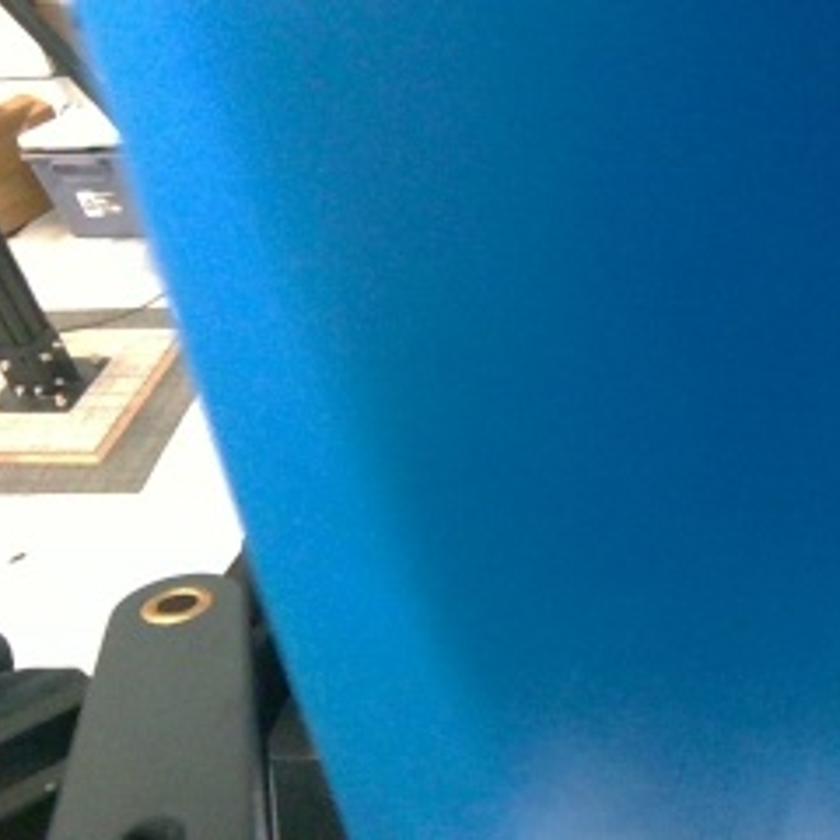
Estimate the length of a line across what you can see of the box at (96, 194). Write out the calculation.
Actual size ≈ 44.5 cm
Endpoints: (56, 120), (120, 237)
Size in pixels = √((120 − 56)² + (237 − 120)²) = 133 px
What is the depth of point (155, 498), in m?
1.389
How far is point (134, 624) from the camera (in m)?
0.082
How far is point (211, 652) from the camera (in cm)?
7.8
